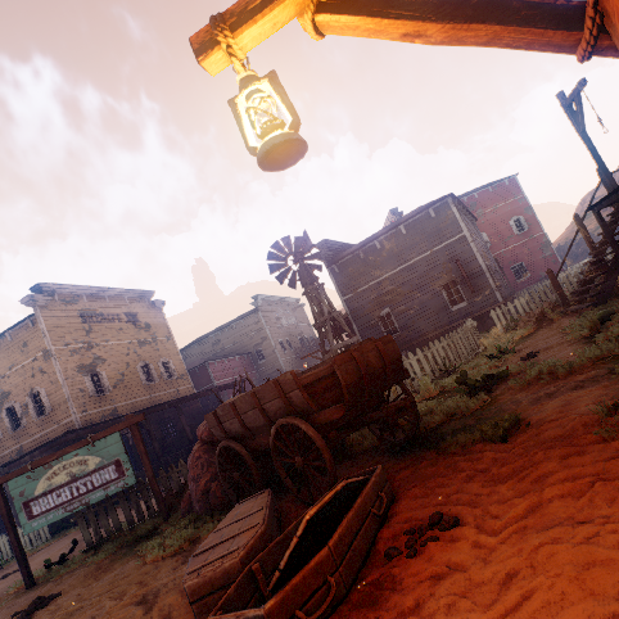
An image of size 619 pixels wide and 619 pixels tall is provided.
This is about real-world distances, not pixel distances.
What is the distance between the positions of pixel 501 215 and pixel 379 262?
20834 millimetres

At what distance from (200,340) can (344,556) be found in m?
48.1

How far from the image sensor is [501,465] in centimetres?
357

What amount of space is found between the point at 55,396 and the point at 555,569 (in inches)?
1047

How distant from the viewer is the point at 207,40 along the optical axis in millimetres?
1931

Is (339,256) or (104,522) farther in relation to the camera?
(339,256)

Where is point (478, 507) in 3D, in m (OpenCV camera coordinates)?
(1.28, 1.50, 2.99)

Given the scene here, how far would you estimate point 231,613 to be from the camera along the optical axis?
248 centimetres

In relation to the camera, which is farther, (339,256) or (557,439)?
(339,256)

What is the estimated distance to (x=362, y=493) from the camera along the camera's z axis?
3.49m

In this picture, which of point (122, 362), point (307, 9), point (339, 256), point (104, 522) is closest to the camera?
point (307, 9)

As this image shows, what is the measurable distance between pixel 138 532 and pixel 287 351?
39.5 m

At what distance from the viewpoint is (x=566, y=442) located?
3331mm

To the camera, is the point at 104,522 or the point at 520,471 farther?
the point at 104,522

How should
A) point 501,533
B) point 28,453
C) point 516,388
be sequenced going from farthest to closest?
point 28,453 → point 516,388 → point 501,533

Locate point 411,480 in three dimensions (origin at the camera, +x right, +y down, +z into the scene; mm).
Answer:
(1113, 1850, 4323)

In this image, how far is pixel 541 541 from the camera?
2.24 meters

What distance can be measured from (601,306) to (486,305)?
447 inches

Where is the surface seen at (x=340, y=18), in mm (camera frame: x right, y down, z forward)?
(148, -1299, 1844)

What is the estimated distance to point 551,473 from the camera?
3.00 metres

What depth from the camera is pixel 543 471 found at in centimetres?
306

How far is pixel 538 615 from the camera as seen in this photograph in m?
1.79

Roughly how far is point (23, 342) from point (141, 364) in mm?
6673
